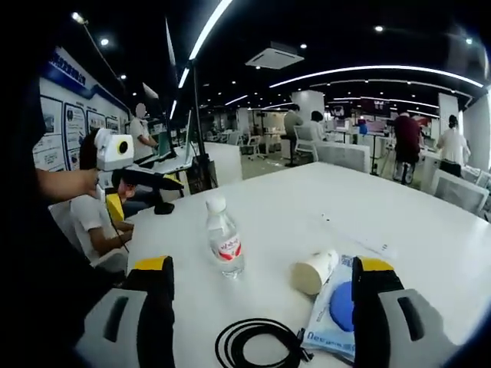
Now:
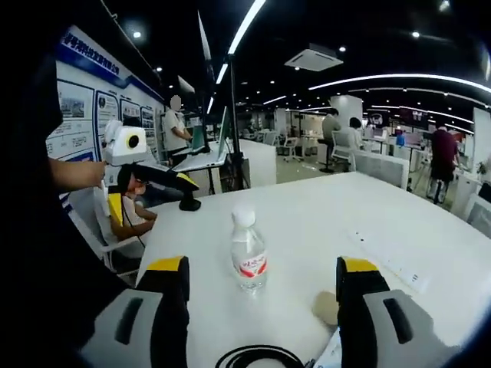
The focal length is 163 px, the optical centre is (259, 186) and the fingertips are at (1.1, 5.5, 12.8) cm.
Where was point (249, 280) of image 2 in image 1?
[229, 264]
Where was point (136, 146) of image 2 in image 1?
[126, 152]
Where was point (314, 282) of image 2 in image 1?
[289, 259]
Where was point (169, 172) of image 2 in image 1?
[156, 175]
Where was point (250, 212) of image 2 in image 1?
[221, 198]
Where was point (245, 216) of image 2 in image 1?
[217, 202]
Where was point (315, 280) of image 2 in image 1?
[290, 257]
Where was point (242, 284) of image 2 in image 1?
[223, 270]
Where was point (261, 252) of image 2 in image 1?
[235, 234]
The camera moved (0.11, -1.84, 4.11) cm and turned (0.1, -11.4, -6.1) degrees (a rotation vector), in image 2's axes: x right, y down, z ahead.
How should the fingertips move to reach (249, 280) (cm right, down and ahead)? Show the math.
In image 1: (229, 264)
Lens distortion: too large to triangulate
Depth ~ 23.9 cm
Right of the camera ~ -1.6 cm
Down from the camera ~ 15.8 cm
From the fingertips = (right, down, depth) - fingertips = (-1.6, 15.8, 23.9) - (1.1, 5.5, 12.8) = (-2.7, 10.3, 11.1) cm
Between the fingers? no
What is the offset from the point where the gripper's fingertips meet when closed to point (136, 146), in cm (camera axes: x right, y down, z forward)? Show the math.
In image 1: (126, 152)
Lens distortion: too large to triangulate
Depth ~ 21.4 cm
Right of the camera ~ -21.0 cm
Down from the camera ~ -6.9 cm
From the fingertips = (right, down, depth) - fingertips = (-21.0, -6.9, 21.4) - (1.1, 5.5, 12.8) = (-22.1, -12.4, 8.6) cm
Between the fingers? no
